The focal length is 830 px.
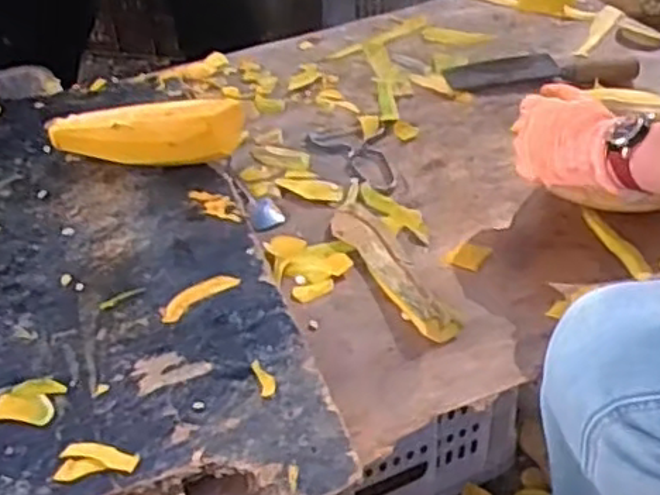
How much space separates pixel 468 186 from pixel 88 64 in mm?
1081

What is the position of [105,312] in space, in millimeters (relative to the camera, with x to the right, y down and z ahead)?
(-195, 56, 747)

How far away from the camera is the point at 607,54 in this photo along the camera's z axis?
1.120 m

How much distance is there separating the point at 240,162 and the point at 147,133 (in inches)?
4.53

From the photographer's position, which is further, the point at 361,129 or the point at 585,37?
the point at 585,37

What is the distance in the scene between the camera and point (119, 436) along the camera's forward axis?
0.640 m

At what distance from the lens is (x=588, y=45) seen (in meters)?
1.143

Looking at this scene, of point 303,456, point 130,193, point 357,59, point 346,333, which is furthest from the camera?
point 357,59

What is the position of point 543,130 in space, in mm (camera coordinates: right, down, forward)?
(202, -111, 768)

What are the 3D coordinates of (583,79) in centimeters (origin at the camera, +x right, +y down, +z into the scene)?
(32.8, -21.7, 104.7)

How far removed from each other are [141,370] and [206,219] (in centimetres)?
21.1

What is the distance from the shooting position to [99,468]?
61.3cm

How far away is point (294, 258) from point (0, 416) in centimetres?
28.8

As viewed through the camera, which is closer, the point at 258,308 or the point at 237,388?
the point at 237,388

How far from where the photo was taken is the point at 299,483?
0.593m

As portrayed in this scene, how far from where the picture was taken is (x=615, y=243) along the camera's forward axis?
0.827 meters

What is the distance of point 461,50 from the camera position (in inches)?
45.08

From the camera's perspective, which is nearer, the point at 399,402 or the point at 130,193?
the point at 399,402

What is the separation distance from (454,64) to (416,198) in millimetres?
307

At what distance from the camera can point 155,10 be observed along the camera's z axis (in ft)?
5.575

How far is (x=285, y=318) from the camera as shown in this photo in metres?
0.733

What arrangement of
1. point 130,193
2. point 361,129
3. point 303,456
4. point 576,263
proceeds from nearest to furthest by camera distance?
1. point 303,456
2. point 576,263
3. point 130,193
4. point 361,129

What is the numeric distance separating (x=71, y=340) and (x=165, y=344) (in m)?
0.079
